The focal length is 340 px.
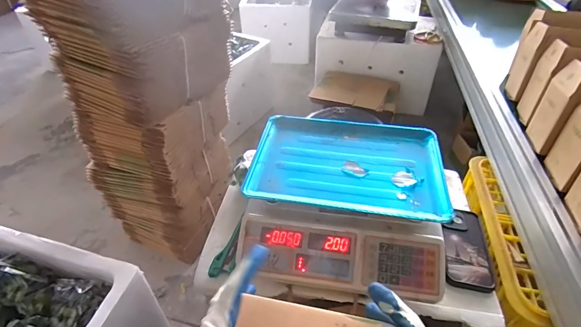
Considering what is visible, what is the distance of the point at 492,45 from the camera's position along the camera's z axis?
1.726 metres

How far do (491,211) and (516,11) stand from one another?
1.414 meters

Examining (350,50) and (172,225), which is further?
(350,50)

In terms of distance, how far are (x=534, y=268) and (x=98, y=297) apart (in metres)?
0.744

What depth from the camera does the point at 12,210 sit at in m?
1.081

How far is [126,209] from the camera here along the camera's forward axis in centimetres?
87.0

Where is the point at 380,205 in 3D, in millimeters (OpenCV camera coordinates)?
(151, 71, 567)

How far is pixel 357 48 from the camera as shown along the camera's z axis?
1382 millimetres

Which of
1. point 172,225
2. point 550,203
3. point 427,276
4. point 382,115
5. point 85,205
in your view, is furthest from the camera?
point 382,115

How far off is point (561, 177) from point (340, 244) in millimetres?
431

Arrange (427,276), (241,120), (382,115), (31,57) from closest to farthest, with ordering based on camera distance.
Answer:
(427,276) → (382,115) → (241,120) → (31,57)

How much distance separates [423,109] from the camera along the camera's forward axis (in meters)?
1.534

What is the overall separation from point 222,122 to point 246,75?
0.493 m

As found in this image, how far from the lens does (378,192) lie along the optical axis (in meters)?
0.582

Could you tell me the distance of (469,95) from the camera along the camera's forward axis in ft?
3.178

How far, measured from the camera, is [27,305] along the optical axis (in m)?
0.570

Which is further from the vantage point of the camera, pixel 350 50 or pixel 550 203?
pixel 350 50

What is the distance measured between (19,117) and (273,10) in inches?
50.28

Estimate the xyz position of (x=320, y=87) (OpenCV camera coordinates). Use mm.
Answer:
(116, -297, 1314)

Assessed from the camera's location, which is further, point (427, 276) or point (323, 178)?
point (323, 178)

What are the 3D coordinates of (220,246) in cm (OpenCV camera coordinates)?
(-12.7, 15.1, 61.5)

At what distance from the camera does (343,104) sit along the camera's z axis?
1262 millimetres

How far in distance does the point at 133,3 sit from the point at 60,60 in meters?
0.241
